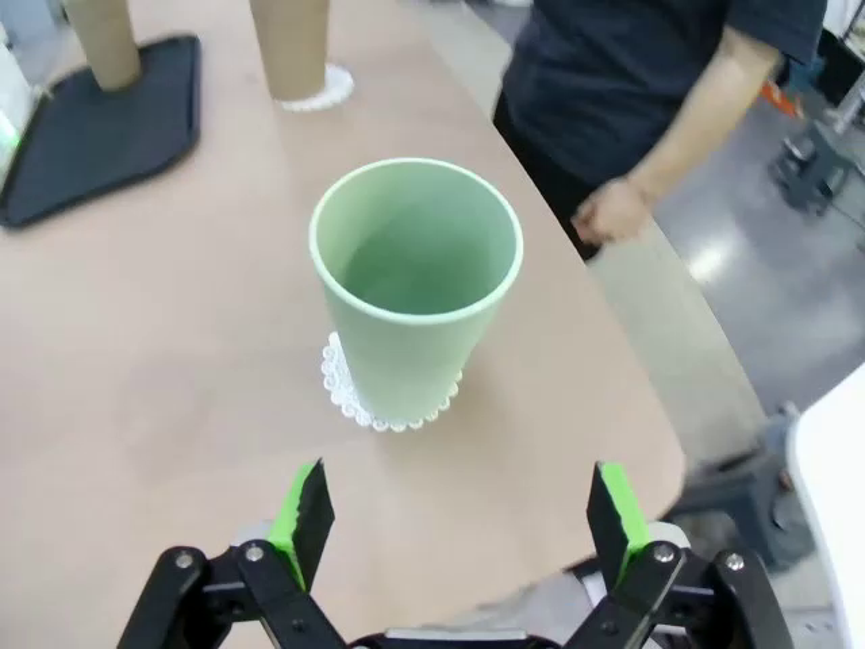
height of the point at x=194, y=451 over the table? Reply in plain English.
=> Its height is 0cm.
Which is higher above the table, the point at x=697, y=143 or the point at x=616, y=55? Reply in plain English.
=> It's the point at x=616, y=55.
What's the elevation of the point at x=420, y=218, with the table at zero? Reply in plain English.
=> Its height is 13cm.
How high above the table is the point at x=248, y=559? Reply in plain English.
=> It's 21cm up.
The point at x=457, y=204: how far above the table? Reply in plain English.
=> It's 15cm up.
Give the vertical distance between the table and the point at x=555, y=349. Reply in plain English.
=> It's 0cm up.
